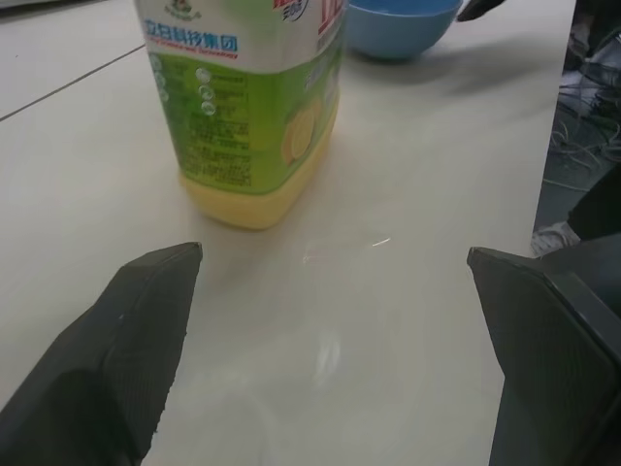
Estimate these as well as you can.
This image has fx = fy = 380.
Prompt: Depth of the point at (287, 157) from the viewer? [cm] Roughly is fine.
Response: 19

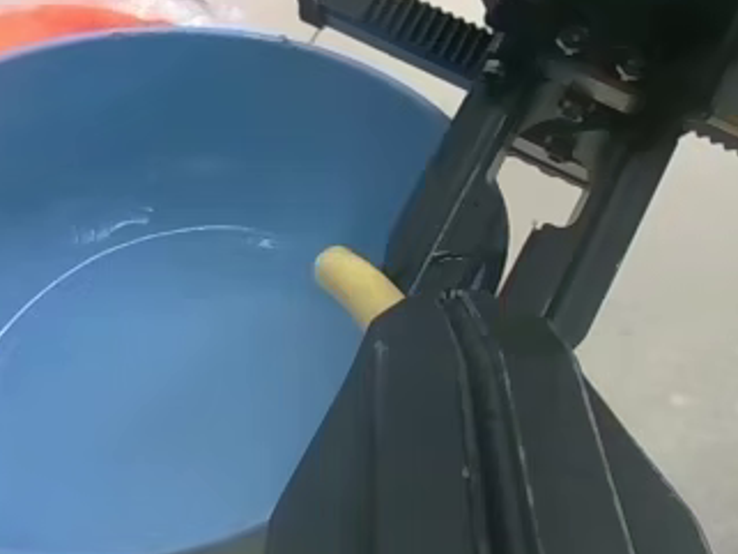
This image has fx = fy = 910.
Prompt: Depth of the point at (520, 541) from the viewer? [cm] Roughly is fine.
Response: 6

